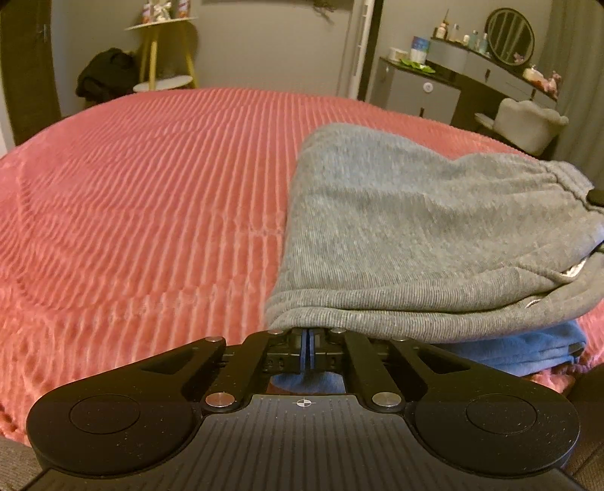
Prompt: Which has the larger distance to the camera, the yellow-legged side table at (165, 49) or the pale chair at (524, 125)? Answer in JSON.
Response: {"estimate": "yellow-legged side table"}

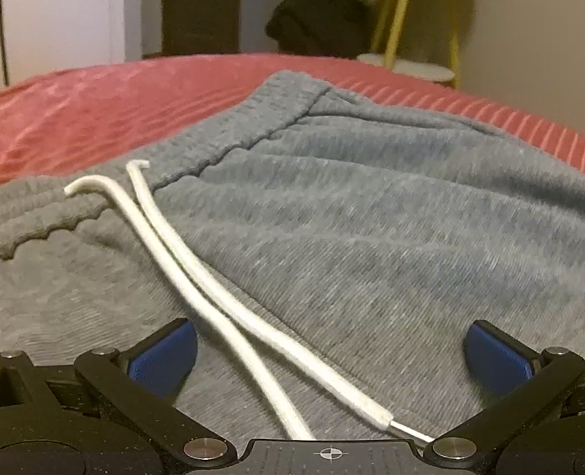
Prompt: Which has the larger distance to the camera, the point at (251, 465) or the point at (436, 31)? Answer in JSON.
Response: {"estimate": "point at (436, 31)"}

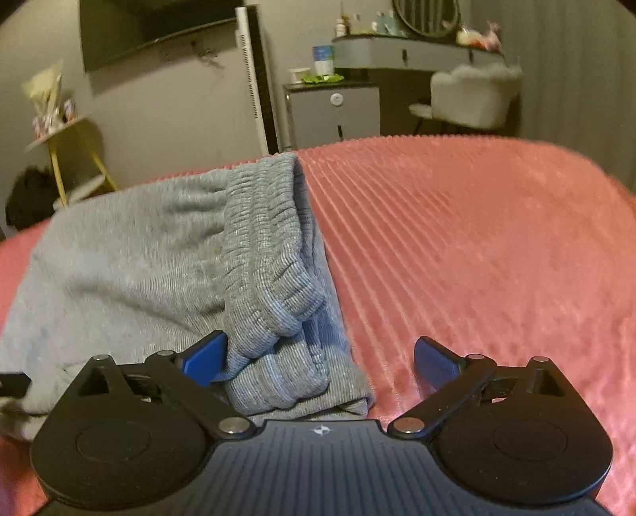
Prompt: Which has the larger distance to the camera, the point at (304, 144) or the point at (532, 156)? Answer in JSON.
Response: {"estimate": "point at (304, 144)"}

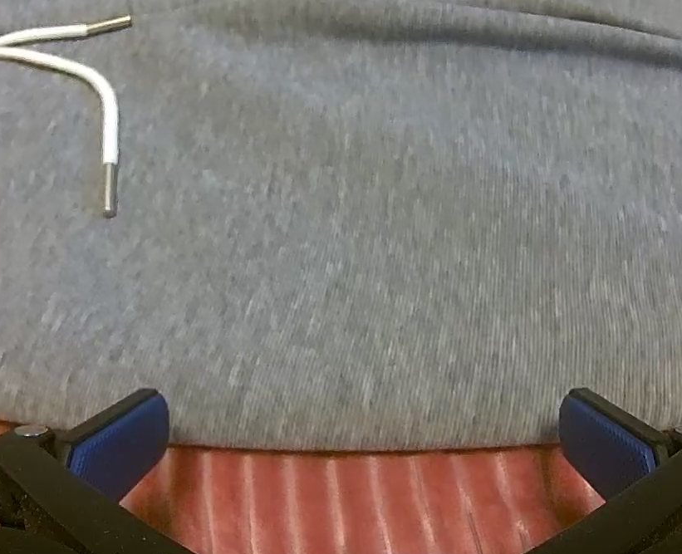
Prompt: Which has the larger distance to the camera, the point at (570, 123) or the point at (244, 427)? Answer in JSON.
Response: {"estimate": "point at (570, 123)"}

